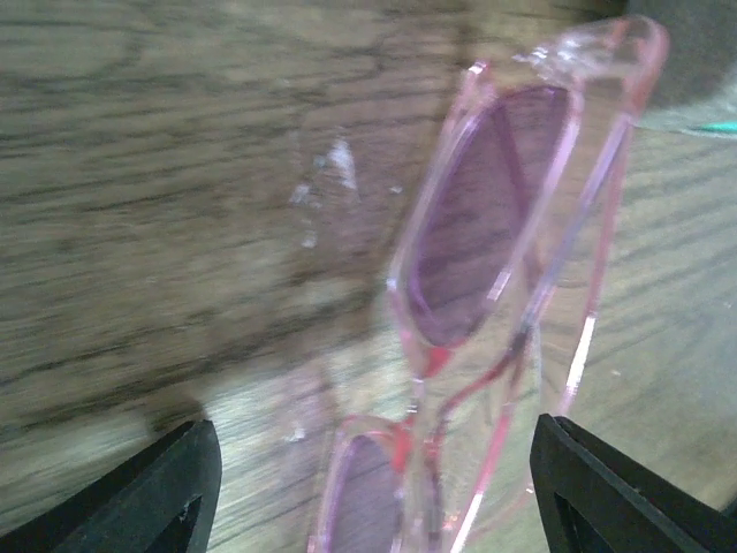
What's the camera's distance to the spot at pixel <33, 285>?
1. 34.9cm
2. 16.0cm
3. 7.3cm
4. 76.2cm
3
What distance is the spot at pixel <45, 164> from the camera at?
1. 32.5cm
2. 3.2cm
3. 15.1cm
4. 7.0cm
4
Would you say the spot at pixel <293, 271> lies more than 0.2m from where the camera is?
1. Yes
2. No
2
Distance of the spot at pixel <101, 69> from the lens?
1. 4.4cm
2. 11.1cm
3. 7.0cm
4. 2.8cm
3
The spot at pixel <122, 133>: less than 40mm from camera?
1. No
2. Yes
1
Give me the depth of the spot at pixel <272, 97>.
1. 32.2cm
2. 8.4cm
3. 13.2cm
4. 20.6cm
2
